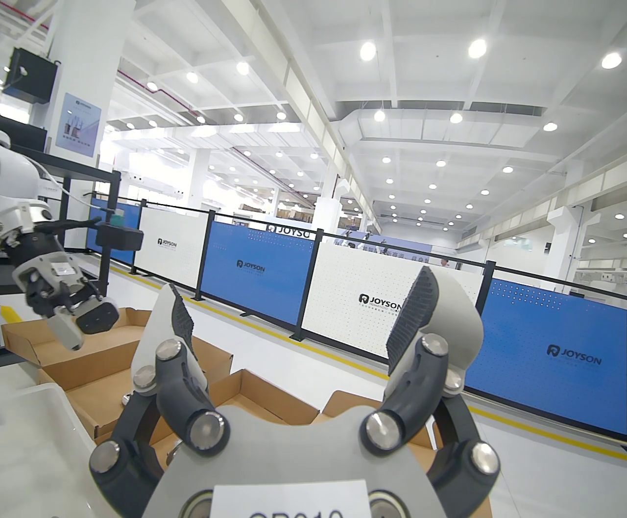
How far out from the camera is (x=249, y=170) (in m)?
5.970

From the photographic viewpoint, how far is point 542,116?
9.714 ft

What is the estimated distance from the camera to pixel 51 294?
0.933ft

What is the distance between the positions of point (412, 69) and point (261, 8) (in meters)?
1.944

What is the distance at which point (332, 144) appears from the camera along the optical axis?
435.1 centimetres

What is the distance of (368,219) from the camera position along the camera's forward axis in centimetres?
638.6

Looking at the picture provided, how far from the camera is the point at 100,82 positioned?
246.4 centimetres

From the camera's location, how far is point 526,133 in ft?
10.834

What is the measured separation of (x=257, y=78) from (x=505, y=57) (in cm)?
308.4

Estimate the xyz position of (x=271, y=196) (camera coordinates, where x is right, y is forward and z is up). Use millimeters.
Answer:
(-827, 6307, 1702)

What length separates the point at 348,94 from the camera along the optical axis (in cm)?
351.1

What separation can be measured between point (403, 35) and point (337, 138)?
6.584 ft

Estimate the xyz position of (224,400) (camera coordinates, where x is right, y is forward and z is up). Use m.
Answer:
(-0.168, 0.516, -0.303)

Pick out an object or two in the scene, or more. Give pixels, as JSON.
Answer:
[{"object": "clear plastic tray", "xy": [29, 406]}]

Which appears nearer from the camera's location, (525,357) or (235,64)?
(525,357)

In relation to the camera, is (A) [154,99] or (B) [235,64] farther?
(A) [154,99]

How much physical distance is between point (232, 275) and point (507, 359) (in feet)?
7.768

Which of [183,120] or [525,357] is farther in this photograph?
[183,120]
